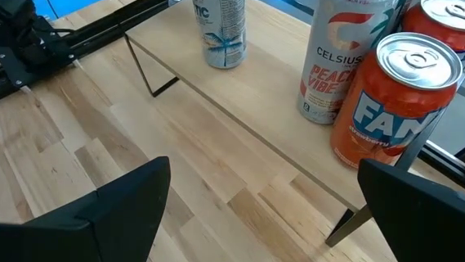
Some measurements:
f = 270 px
12 centimeters wide hole, the can at (403,88) pass or not
Return a boolean.
Answer:
true
Estimate how far from the lens the can at (403,88) is.
Answer:
approx. 17.0 centimeters
how long is the can at (403,88) actually, not in the image
Answer:
approx. 12.5 centimeters
